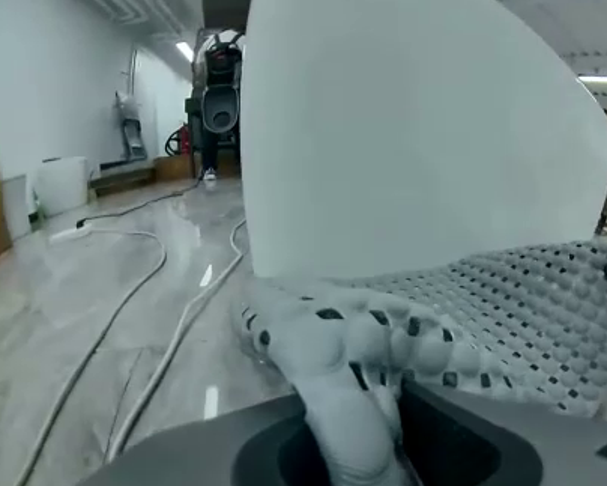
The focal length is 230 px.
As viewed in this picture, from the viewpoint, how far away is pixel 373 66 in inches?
10.62

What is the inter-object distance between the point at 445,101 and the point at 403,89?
0.080 m

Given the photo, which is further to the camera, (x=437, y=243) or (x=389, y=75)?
(x=437, y=243)

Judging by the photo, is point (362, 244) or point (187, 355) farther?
point (362, 244)

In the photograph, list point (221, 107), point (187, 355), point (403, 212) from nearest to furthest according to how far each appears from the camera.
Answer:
point (187, 355), point (403, 212), point (221, 107)

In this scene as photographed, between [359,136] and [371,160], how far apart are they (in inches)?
1.51

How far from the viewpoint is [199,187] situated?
1.744 meters

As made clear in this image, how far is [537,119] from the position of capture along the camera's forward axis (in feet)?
1.014

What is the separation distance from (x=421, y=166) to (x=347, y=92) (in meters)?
0.159

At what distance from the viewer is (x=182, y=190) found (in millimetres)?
1725

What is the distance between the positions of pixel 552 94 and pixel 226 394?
0.826m

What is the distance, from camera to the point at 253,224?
35.6cm

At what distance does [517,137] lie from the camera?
32.1 centimetres

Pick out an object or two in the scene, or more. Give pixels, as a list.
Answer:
- mat [540, 312]

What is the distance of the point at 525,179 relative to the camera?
0.359m

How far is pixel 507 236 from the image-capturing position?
407 millimetres

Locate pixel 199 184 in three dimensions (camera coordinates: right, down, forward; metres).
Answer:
(-0.903, -0.503, 1.994)

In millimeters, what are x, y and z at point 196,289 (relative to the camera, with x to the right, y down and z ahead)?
(-182, 73, 382)
